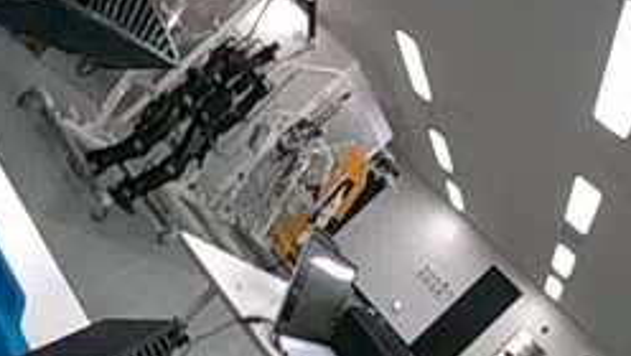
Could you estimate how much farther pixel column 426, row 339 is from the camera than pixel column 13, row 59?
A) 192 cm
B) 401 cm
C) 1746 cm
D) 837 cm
B

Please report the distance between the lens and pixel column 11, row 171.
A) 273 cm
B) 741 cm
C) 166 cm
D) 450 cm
A

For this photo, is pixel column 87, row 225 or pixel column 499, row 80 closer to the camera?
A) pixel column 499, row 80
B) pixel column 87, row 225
B

